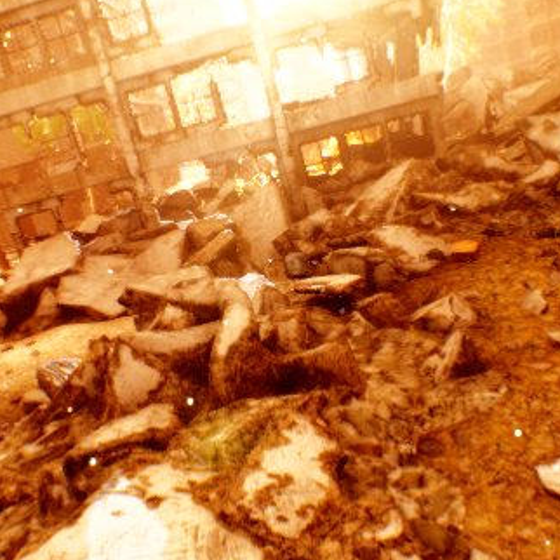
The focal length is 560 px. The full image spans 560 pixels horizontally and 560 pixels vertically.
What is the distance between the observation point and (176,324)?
8025 mm

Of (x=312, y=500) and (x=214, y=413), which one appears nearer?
(x=312, y=500)

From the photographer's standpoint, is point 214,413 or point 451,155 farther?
point 451,155

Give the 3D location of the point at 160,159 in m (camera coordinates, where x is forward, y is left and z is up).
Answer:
(17.98, 3.99, 4.04)

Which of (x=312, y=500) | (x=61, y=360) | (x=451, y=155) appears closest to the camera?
(x=312, y=500)

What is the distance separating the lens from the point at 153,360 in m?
7.35

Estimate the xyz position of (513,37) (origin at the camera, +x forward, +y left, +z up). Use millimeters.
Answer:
(72630, -30342, 31872)

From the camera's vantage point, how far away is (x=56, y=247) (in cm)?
1747

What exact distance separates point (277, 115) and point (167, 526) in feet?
48.4

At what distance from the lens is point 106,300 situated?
15.2 m

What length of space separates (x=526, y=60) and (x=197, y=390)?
79980mm

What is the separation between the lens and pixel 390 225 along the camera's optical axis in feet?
37.3

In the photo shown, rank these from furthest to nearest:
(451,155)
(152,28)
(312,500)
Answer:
(152,28), (451,155), (312,500)

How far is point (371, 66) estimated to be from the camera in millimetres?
17258

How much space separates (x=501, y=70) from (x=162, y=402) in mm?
32975

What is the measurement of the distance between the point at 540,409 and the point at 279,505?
2917mm

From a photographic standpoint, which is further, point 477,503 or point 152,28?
point 152,28

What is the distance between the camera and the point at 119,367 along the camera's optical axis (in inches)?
275

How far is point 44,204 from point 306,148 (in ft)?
53.7

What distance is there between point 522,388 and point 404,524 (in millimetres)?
2564

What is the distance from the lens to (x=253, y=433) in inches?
237

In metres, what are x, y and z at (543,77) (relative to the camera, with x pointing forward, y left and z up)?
(35.36, -16.50, 12.88)

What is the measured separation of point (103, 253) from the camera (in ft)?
59.3
